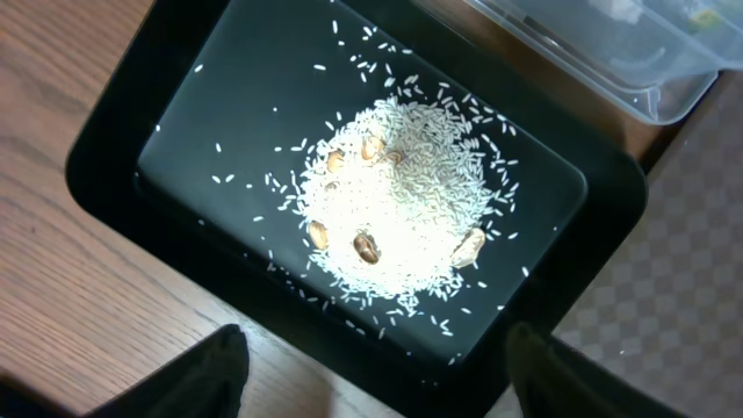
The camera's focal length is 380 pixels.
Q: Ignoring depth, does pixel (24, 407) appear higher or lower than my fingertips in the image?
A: lower
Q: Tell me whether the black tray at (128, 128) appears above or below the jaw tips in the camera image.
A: above
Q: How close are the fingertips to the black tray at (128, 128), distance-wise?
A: 20.5 centimeters
